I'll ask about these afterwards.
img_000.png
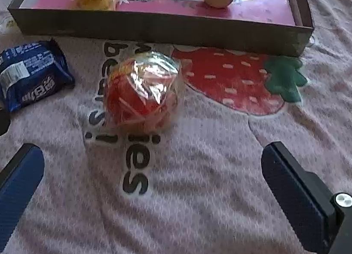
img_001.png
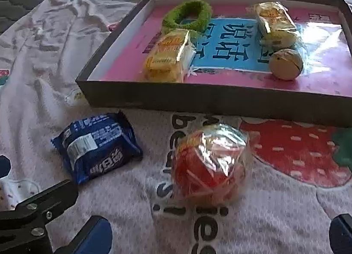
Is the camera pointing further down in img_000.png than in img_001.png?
yes

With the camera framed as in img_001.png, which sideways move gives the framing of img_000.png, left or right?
right

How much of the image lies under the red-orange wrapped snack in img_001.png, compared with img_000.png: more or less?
less

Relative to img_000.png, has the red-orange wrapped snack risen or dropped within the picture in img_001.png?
dropped

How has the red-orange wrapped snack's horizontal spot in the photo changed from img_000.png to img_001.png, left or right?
right

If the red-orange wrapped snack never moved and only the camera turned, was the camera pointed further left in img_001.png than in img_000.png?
yes

